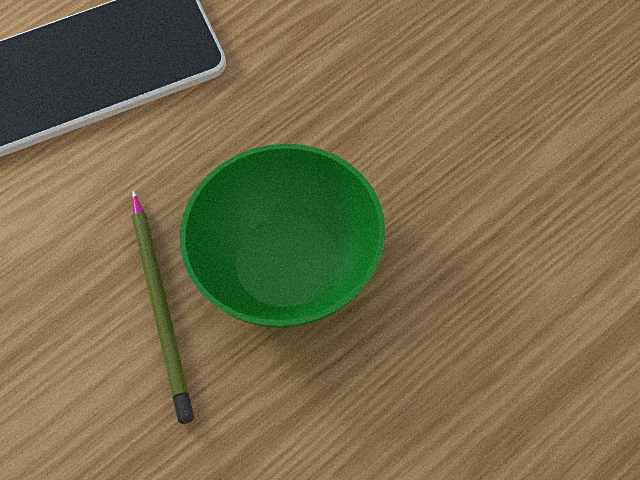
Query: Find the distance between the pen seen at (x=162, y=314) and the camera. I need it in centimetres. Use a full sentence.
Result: The pen seen at (x=162, y=314) sits 63.6 cm from the camera.
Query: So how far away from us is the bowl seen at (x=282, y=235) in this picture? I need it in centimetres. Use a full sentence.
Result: The distance between the lens and the bowl seen at (x=282, y=235) is 65.9 cm.
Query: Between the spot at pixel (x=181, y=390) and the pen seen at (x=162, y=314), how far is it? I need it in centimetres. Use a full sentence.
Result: Taking depth into account, the pen seen at (x=162, y=314) and the spot at pixel (x=181, y=390) are 4.4 cm apart.
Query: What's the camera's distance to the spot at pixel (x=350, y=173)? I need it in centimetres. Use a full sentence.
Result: The camera's distance to the spot at pixel (x=350, y=173) comes out to 63.9 cm.
